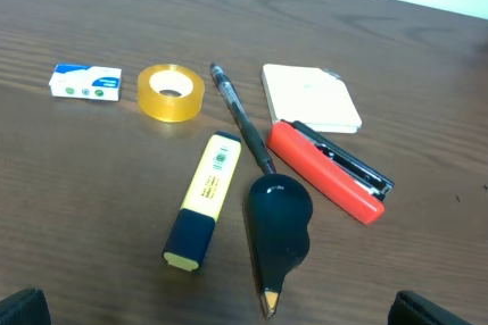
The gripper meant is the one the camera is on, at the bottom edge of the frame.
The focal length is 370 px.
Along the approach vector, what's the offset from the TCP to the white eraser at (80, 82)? About 22.6 centimeters.
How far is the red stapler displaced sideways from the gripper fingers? 9.4 centimeters to the right.
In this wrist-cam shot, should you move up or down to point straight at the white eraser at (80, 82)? Up.
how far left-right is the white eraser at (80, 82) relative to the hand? 10.7 centimeters to the left.
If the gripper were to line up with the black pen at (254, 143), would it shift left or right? Right.
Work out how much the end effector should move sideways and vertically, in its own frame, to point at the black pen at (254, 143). 3.1 centimeters to the right, 3.1 centimeters down.
